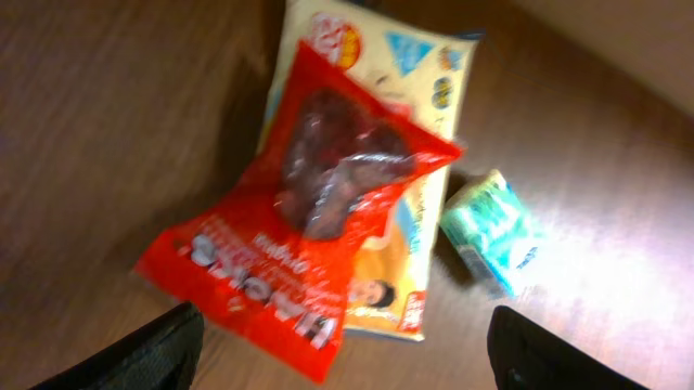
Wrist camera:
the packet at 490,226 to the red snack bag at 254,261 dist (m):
0.160
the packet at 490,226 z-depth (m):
0.241
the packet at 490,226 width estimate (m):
0.058
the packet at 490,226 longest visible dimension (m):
0.085
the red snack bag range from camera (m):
0.175
